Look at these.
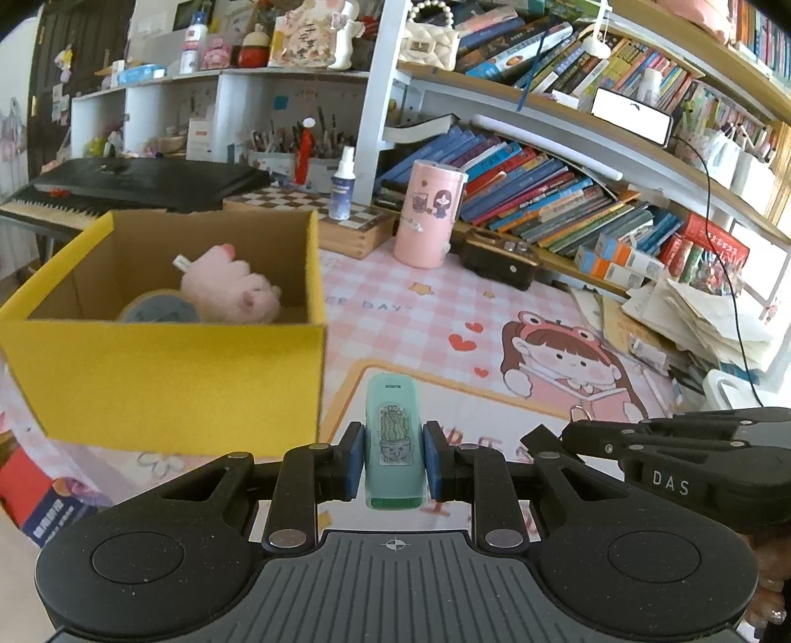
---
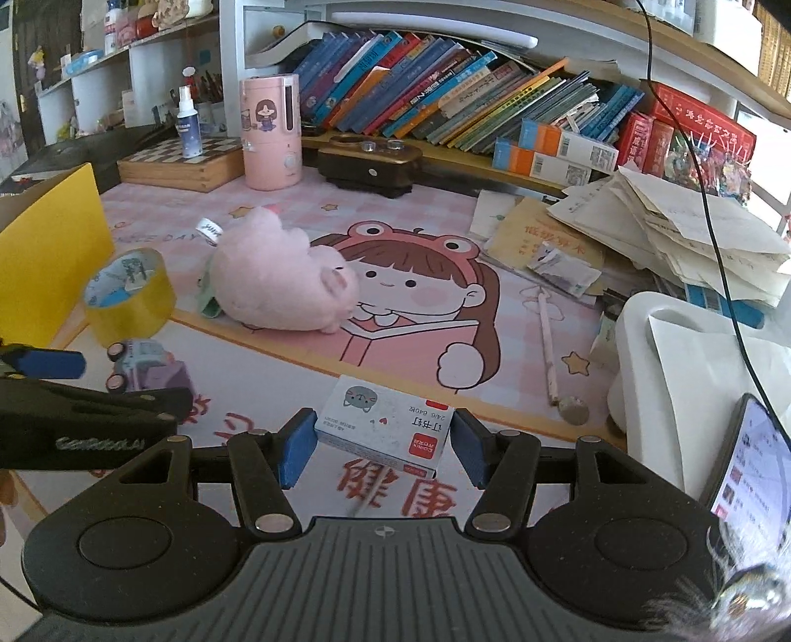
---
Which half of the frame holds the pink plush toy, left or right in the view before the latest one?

left

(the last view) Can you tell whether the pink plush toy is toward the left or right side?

left

